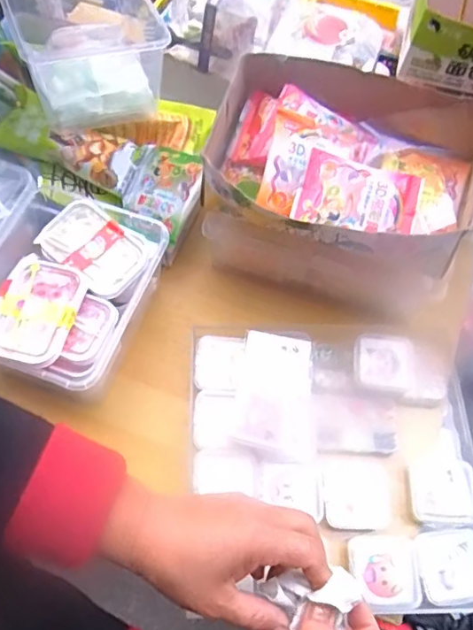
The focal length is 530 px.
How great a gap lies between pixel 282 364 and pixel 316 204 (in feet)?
0.48

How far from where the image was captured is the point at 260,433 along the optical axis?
1.478ft

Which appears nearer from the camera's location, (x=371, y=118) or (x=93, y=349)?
(x=93, y=349)

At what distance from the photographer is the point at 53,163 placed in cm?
56.4

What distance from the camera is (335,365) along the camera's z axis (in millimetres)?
512

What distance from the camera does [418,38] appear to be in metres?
0.48

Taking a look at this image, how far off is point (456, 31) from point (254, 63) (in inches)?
6.78

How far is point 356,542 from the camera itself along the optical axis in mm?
424

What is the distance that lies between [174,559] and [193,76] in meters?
0.51

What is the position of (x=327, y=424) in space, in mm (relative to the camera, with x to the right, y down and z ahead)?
(82, 99, 475)

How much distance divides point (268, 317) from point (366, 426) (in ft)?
0.47

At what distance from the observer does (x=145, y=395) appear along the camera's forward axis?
1.613 ft

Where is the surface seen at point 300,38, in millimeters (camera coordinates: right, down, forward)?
(63, -272, 532)

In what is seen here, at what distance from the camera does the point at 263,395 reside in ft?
1.53

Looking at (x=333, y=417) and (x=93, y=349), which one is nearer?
(x=93, y=349)

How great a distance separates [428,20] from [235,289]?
0.29 meters

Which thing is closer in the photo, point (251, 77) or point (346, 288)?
point (251, 77)

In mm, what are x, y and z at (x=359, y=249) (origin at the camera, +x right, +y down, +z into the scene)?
(102, -54, 444)

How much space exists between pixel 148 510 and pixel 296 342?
0.739 ft

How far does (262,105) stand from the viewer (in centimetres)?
49.7

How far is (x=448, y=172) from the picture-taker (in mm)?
481
